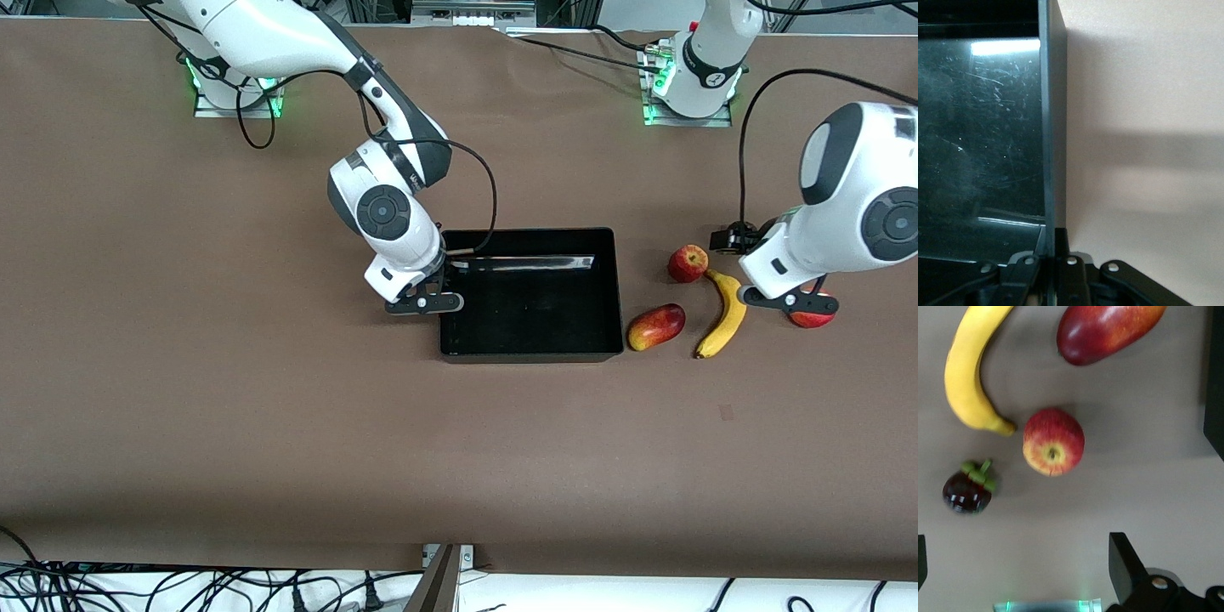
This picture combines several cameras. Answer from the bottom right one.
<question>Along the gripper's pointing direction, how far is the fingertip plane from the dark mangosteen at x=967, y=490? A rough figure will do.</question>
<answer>22 cm forward.</answer>
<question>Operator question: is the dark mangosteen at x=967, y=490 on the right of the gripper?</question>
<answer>No.</answer>
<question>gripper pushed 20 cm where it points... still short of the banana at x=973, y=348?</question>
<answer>No.</answer>
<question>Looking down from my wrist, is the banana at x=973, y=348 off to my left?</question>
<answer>Yes.</answer>
